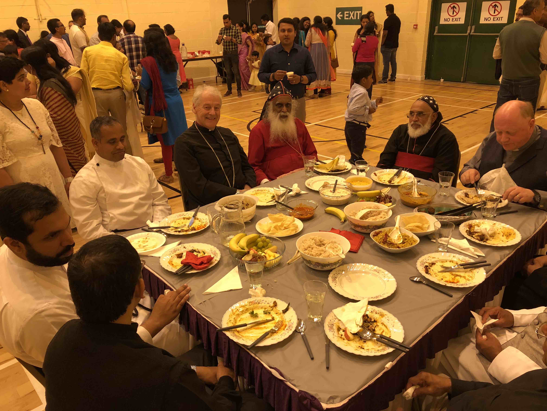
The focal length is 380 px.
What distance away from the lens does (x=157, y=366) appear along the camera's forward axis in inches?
46.0

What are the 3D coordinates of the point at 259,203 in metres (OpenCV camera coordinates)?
(-0.10, -0.01, 2.64)

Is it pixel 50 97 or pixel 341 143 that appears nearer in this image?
pixel 50 97

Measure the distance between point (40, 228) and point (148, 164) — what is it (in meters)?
5.16

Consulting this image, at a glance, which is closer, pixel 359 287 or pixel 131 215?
pixel 359 287

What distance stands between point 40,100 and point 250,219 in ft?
9.89

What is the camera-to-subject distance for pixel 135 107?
586cm

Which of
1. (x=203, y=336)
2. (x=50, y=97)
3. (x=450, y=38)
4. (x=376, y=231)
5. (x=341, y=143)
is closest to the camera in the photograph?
(x=203, y=336)

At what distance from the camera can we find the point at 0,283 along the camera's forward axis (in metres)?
1.58

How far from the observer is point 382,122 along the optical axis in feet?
26.3

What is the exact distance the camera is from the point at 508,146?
279 centimetres

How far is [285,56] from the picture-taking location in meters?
5.36

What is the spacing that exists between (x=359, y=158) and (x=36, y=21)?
10.00 m

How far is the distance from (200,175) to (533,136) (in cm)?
257

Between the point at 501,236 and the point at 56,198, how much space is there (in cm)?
231

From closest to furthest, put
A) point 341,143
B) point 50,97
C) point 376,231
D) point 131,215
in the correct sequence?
point 376,231 < point 131,215 < point 50,97 < point 341,143

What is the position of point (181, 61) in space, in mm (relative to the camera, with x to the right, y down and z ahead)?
(-2521, -3938, 10312)

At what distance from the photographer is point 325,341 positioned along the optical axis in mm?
1482

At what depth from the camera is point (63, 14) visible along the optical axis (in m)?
10.5

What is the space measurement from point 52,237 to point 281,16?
52.4ft

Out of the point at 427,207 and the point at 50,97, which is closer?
the point at 427,207

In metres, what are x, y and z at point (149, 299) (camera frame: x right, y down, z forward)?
(-0.72, 0.55, 2.21)

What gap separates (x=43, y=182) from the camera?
338cm
